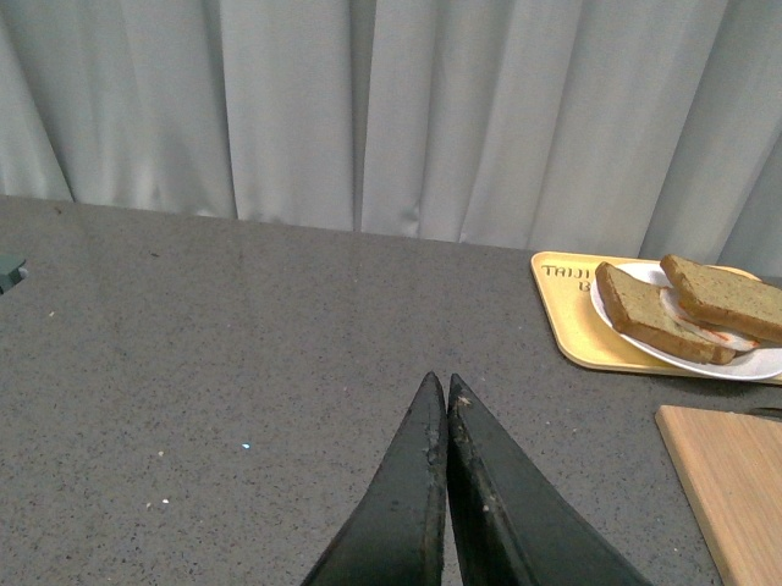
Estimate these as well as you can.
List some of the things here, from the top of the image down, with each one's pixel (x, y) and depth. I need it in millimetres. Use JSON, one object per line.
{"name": "yellow tray", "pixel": [563, 280], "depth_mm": 638}
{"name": "bread slice", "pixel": [710, 294], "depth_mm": 492}
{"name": "bread slice", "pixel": [634, 308], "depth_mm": 500}
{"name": "white plate", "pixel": [761, 363], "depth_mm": 484}
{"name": "wooden cutting board", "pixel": [728, 465], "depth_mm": 387}

